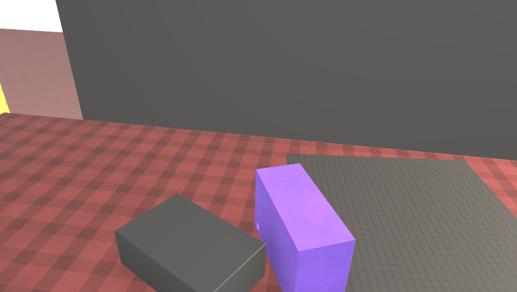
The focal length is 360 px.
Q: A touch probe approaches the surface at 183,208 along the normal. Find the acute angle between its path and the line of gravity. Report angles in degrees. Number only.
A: 0
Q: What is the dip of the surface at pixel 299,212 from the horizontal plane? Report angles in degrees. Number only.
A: 0
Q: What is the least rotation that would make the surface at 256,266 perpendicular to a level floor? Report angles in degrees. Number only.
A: 0
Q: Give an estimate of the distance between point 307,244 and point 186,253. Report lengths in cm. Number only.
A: 10.9
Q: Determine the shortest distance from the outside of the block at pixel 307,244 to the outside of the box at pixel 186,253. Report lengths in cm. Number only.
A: 1.0
